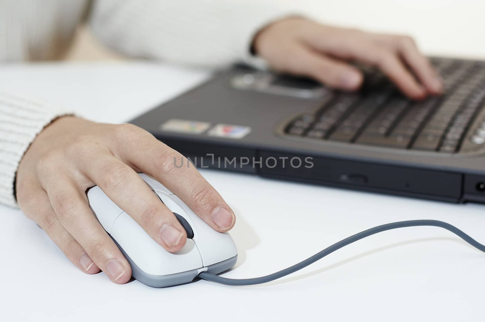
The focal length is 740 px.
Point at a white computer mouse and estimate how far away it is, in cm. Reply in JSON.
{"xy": [152, 253], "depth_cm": 43.1}
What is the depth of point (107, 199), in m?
0.47
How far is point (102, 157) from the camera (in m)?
0.47
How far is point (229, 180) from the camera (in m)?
0.58
